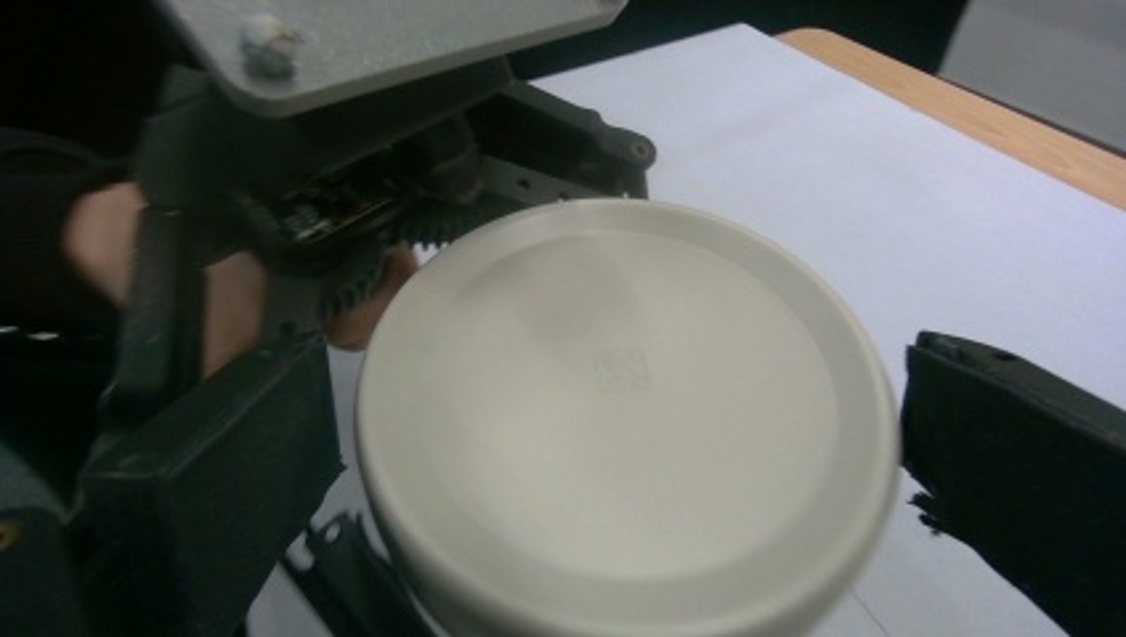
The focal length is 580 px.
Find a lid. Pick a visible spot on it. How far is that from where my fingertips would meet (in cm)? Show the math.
Where the fingertips would meet: pixel (607, 351), depth ≈ 11.2 cm
Lid: pixel (628, 418), depth ≈ 7.8 cm
Ahead = object depth − fingertip depth = 7.8 − 11.2 = -3.4 cm
Right of the fingertips ≈ 0.0 cm
Down from the fingertips ≈ 0.7 cm
Total distance = √(ahead² + right² + down²) = √((-3.4)² + 0.0² + 0.7²) = 3.5 cm
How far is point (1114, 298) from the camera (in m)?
0.298
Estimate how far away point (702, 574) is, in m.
0.065
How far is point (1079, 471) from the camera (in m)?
0.062
